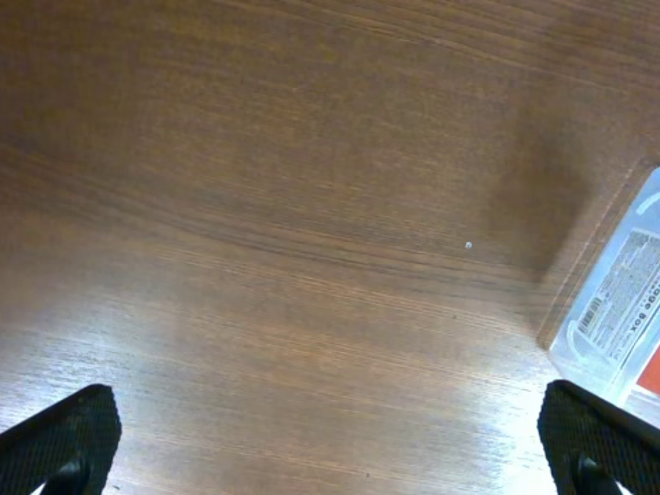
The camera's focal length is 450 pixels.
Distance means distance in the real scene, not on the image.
The spot at 114,345 lies at a distance from the spot at 586,227 of about 37.4 cm.
In camera coordinates, the spot at 114,345 has a depth of 35.9 cm.
The estimated depth of the spot at 189,92 from the camera is 31.1 cm.
The spot at 525,30 appears at a camera distance of 29.4 cm.
The spot at 586,227 is at a depth of 32.3 cm.
The depth at the spot at 24,396 is 37.3 cm.
From the viewpoint of this photo, the spot at 173,424 is 37.4 cm away.
